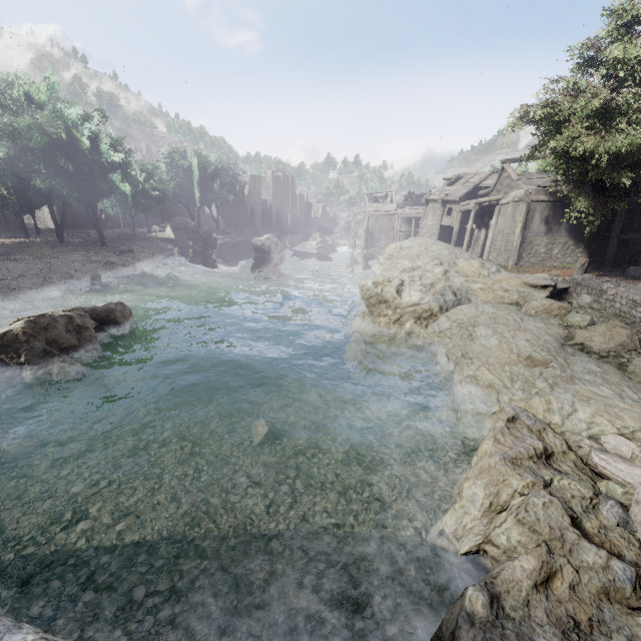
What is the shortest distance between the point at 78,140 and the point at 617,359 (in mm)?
34321

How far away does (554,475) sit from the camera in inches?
207

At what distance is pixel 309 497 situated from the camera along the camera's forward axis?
6.50m

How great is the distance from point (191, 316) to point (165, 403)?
9061 millimetres

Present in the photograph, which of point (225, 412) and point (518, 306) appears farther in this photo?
point (518, 306)

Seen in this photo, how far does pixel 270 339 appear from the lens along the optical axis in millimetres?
15680

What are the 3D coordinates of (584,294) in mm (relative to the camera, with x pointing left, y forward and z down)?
(-11161, 13555, -1080)

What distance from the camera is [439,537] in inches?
211

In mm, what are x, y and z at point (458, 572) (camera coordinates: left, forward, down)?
(-2088, 4859, 3819)

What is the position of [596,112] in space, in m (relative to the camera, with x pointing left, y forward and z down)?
(-11.97, 13.91, -9.02)

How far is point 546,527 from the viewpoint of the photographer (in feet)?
13.4

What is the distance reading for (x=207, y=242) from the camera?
129 ft

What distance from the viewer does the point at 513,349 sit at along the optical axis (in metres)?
9.55

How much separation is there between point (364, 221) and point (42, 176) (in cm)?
4602

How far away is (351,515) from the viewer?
19.9ft

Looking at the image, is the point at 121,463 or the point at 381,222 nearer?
the point at 121,463

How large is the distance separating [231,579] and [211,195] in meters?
50.0

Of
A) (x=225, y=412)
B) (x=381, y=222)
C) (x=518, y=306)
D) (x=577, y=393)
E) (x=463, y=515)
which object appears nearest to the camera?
(x=463, y=515)

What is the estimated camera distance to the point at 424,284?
14.6 m

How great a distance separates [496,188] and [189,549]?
3413 centimetres

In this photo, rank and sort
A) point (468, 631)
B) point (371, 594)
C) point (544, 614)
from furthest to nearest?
point (371, 594) > point (544, 614) > point (468, 631)

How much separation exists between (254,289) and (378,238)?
36069mm
